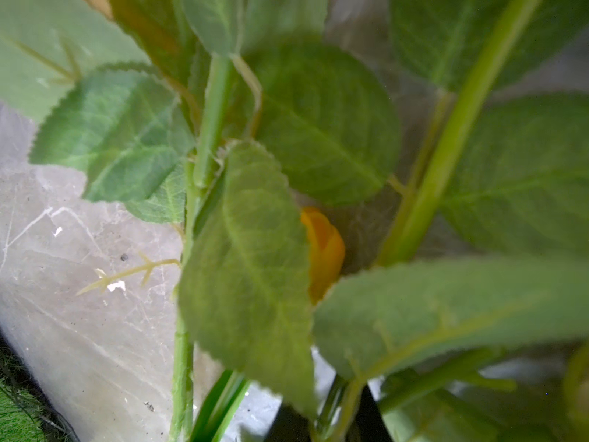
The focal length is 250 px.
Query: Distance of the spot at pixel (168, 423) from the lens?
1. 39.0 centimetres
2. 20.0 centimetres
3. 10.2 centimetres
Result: 2
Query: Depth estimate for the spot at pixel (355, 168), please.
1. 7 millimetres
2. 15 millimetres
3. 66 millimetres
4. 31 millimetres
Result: 3
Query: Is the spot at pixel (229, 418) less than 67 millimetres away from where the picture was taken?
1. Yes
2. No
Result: 2
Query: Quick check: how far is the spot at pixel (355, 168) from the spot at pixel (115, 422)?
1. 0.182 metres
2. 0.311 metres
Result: 2
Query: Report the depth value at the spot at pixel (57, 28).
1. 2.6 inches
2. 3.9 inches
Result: 1
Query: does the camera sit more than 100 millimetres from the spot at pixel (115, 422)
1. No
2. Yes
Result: 2
